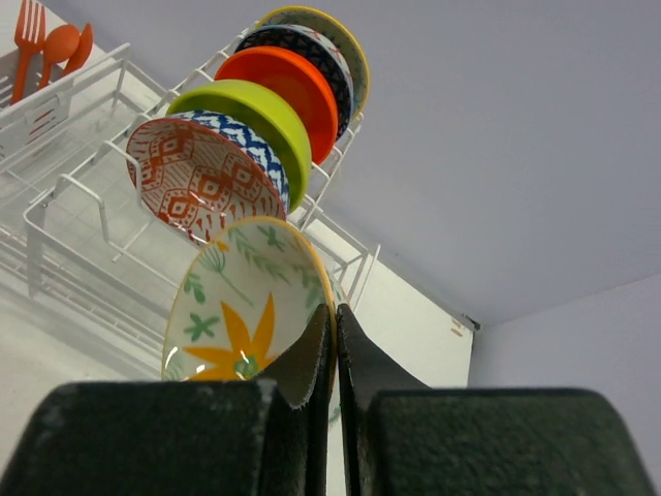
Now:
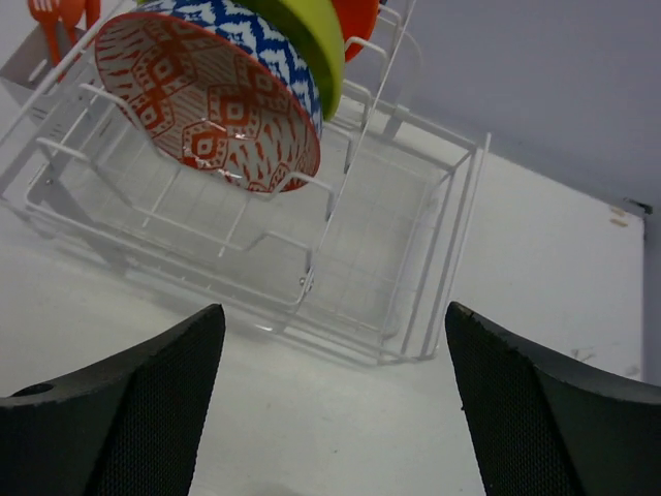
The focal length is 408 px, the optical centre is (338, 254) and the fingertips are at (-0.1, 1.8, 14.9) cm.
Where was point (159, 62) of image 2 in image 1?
[170, 140]
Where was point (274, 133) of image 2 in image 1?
[237, 212]
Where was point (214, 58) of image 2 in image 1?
[211, 149]
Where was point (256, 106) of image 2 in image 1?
[229, 190]
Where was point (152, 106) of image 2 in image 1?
[150, 169]
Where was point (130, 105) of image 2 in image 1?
[139, 165]
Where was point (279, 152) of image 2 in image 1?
[238, 227]
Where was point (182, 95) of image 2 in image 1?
[174, 166]
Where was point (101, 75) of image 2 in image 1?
[129, 142]
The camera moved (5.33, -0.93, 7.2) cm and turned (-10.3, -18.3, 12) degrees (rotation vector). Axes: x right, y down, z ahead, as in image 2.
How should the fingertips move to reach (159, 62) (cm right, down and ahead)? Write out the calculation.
Same point in image 1: (170, 140)
Lens distortion: small
With the camera's turn undone = (170, 140) rotated by (10.3, 18.3, -12) degrees = (276, 94)
Disparity in x = 276 - 159 = 117 px
Pixels from centre = 276 - 338 = -62 px
Depth = (focal length * move right - pixels from centre * move ahead) / disparity = (408 * 5.33 - (-62) * 7.2) / 117 = (2174.64 - (-446.4)) / 117 = 2621.04 / 117 = 22.4 cm
Right of the camera: about -10.0 cm
Down from the camera: about -10.7 cm
Offset = (right, down, depth) - fingertips = (-10.0, -10.7, 22.4) - (-0.1, 1.8, 14.9) = (-9.9, -12.5, 7.5) cm
Between the fingers? no
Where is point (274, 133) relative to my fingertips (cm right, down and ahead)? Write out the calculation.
Same point in image 1: (237, 212)
Lens distortion: small
With the camera's turn undone = (237, 212) rotated by (10.3, 18.3, -12) degrees = (353, 147)
Disparity in x = 353 - 274 = 79 px
Pixels from centre = 353 - 338 = 15 px
Depth = (focal length * move right - pixels from centre * move ahead) / disparity = (408 * 5.33 - 15 * 7.2) / 79 = (2174.64 - 108) / 79 = 2066.64 / 79 = 26.2 cm
Right of the camera = (x - centre x) * depth / focal length = (274 - 338) * 26.2 / 408 = -4.1 cm
Down from the camera = (y - centre y) * depth / focal length = (133 - 254) * 26.2 / 408 = -7.8 cm
Offset = (right, down, depth) - fingertips = (-4.1, -7.8, 26.2) - (-0.1, 1.8, 14.9) = (-4.0, -9.6, 11.3) cm
Between the fingers? no
